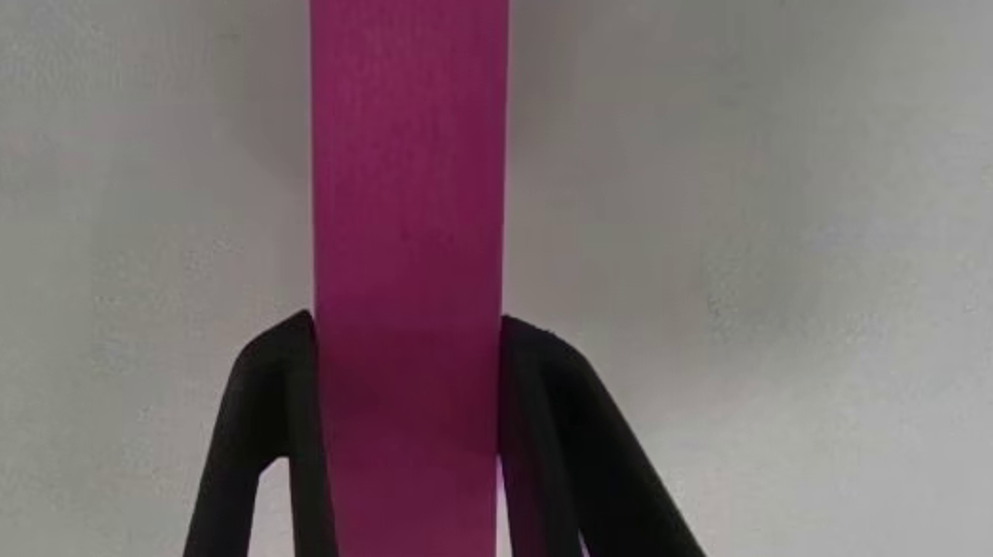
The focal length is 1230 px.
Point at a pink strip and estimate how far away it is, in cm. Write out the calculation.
Location: (398, 510)
Edges: (316, 312), (499, 312)
Span in the image = 499 - 316 = 183 px
True span ≈ 1.7 cm
Depth = focal length × true span / span in the image = 1230 × 1.7 / 183 = 11.4 cm
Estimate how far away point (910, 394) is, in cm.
14.7
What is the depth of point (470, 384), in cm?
11.5
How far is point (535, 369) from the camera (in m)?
0.111
